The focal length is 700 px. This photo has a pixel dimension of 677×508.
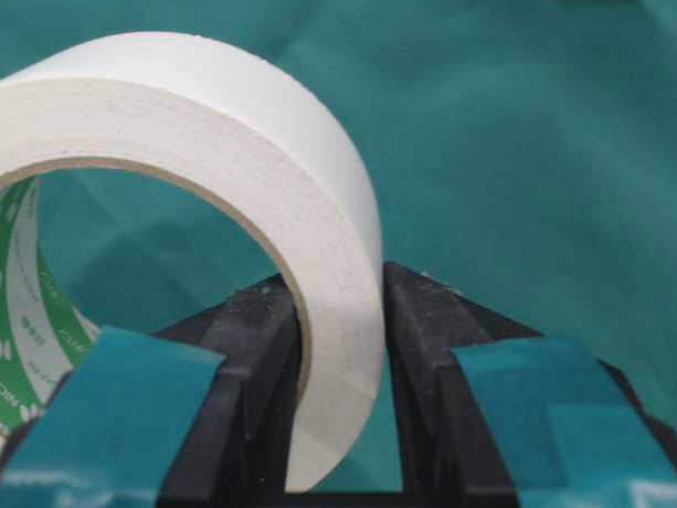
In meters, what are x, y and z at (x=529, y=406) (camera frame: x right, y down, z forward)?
(0.021, 0.017, 0.077)

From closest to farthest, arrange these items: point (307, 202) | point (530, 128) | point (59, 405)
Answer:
point (59, 405) < point (307, 202) < point (530, 128)

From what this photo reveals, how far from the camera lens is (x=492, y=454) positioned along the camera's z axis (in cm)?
6.9

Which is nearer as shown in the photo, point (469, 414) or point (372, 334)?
point (469, 414)

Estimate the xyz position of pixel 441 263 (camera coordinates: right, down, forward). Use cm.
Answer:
(4.5, 0.4, 30.9)

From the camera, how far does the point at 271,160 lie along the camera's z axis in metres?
0.110

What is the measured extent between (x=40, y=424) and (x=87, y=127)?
2.04 inches

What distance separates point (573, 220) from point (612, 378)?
0.676ft

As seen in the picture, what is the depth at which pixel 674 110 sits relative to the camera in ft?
0.823

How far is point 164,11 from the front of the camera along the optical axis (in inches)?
12.61

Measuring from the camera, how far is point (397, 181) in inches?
11.92

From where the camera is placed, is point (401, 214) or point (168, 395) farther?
point (401, 214)

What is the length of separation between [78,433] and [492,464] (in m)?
0.041

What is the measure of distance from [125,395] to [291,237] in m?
0.046

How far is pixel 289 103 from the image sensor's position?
13.0 centimetres

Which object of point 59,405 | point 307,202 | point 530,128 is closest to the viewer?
point 59,405

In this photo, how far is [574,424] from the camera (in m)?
0.073

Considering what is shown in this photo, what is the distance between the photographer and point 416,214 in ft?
1.000

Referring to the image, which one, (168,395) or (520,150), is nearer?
(168,395)

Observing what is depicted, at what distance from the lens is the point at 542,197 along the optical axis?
278 millimetres

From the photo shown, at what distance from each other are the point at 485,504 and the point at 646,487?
1.5cm

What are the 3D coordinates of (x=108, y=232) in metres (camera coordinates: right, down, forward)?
(-0.113, -0.011, 0.342)

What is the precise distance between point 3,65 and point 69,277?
0.354 feet
